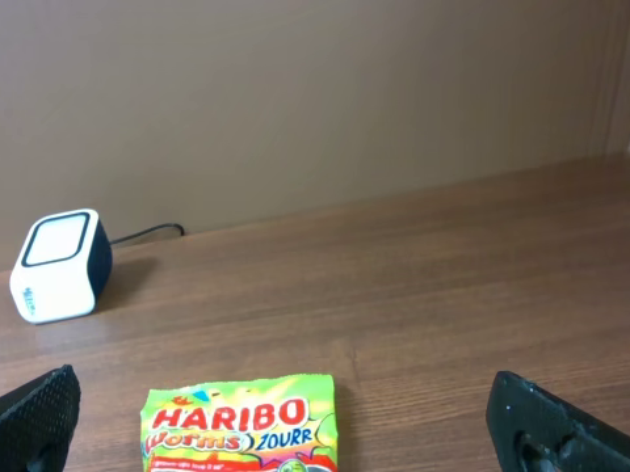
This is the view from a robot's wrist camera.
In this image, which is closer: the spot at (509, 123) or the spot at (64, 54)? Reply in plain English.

The spot at (64, 54) is nearer.

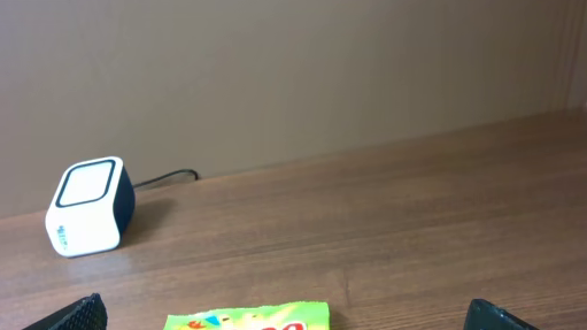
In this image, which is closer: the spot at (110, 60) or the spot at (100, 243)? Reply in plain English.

The spot at (100, 243) is nearer.

